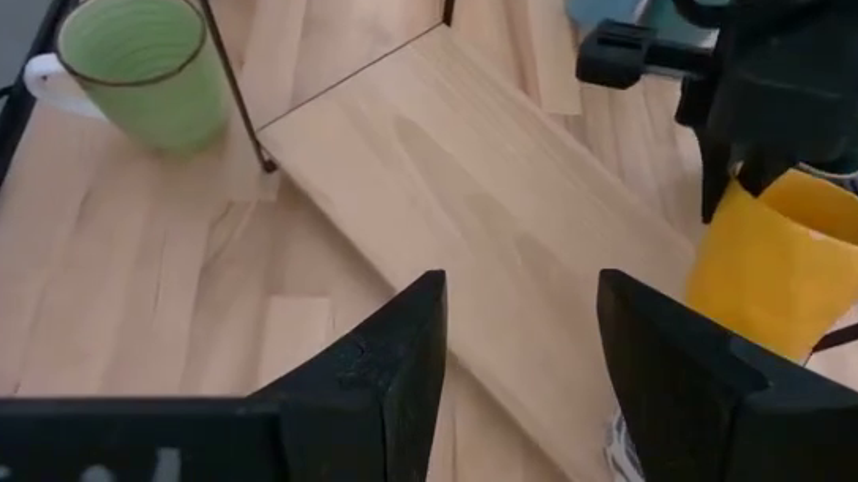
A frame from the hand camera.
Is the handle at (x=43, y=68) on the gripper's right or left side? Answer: left
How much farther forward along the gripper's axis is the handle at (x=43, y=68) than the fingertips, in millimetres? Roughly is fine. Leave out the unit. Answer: 244
